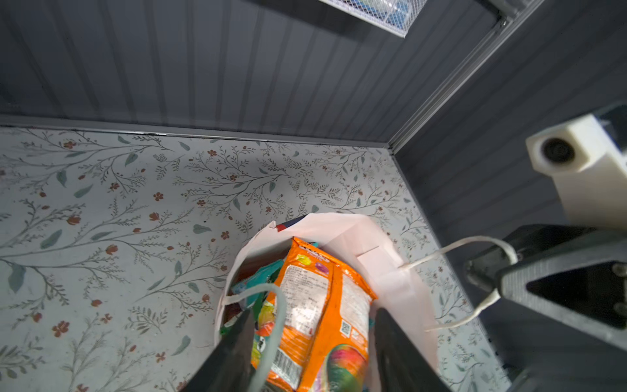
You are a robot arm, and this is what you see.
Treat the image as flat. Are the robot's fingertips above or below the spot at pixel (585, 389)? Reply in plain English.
In the image, the robot's fingertips are above the spot at pixel (585, 389).
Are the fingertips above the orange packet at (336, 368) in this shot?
Yes.
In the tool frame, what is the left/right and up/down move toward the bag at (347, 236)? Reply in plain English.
To center the bag at (347, 236) on the tool axis, the gripper moves 0.043 m right and 0.078 m down.
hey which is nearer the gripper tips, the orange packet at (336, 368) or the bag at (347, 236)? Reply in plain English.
Of the orange packet at (336, 368) and the bag at (347, 236), the one with less distance to the fingertips is the orange packet.
